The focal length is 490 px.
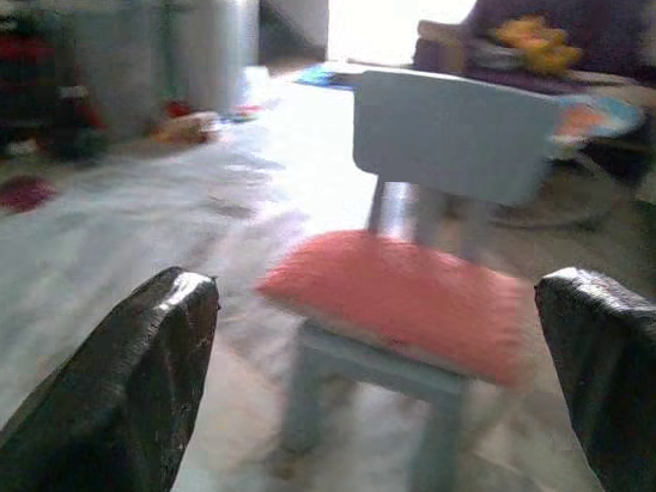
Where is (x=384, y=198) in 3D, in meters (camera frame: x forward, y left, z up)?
(0.908, -0.108, 0.089)

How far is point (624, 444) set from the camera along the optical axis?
0.073 meters

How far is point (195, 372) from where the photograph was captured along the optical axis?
91 millimetres

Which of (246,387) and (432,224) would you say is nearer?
(432,224)

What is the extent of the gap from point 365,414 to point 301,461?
16.5 cm

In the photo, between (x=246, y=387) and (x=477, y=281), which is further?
(x=246, y=387)

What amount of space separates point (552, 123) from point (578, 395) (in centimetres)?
78.0

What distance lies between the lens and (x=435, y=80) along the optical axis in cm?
80.5

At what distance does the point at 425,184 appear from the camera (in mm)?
861

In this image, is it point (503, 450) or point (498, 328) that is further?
point (503, 450)

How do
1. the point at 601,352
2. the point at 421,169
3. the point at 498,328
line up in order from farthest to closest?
1. the point at 421,169
2. the point at 498,328
3. the point at 601,352

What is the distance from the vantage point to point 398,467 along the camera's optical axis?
90.6 centimetres

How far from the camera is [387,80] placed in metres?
0.829

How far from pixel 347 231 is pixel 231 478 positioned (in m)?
0.495

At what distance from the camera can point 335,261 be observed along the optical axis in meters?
0.831

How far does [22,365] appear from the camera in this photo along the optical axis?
106.6 centimetres

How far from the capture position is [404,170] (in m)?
0.866

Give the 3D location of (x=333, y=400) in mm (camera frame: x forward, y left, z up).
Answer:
(1021, -13, -325)

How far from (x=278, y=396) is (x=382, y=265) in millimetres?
402

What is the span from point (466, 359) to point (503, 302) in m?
0.138

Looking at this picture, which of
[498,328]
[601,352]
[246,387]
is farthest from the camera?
[246,387]

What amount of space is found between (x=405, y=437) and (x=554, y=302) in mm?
942

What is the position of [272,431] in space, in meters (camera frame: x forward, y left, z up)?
(0.957, 0.108, -0.365)
